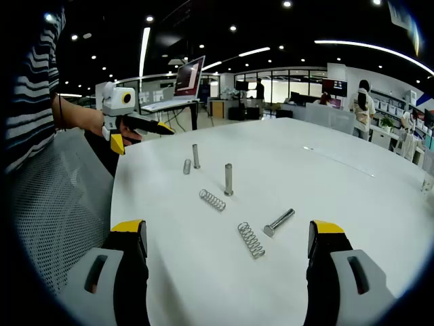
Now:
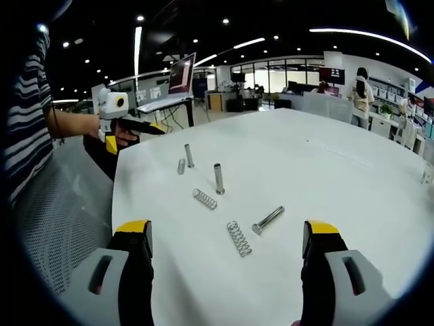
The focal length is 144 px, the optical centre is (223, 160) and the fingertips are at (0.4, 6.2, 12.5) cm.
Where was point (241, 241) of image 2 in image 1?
[254, 242]
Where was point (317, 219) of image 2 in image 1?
[322, 220]
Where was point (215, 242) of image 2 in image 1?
[225, 244]
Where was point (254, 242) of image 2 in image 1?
[266, 243]
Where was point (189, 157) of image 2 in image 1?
[196, 158]
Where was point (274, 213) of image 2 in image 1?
[284, 215]
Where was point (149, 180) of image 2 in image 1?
[153, 179]
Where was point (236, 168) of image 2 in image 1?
[243, 170]
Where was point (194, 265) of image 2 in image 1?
[203, 267]
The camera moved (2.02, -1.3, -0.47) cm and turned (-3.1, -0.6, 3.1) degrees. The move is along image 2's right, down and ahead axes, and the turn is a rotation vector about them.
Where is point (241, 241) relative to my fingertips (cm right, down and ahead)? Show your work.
Same point in image 1: (254, 242)
Lens distortion: too large to triangulate
Estimated depth ≈ 16.6 cm
Right of the camera ≈ 2.4 cm
Down from the camera ≈ 10.6 cm
From the fingertips = (right, down, depth) − fingertips = (2.4, 10.6, 16.6) − (0.4, 6.2, 12.5) = (2.0, 4.4, 4.1) cm
Is that point where the fingertips would close? no
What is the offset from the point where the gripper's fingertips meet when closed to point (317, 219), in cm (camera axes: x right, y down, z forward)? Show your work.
Same point in image 1: (322, 220)
Lens distortion: too large to triangulate
Estimated depth ≈ 17.4 cm
Right of the camera ≈ 14.5 cm
Down from the camera ≈ 9.0 cm
From the fingertips = (right, down, depth) − fingertips = (14.5, 9.0, 17.4) − (0.4, 6.2, 12.5) = (14.1, 2.8, 4.9) cm
Is that point where the fingertips would close? no
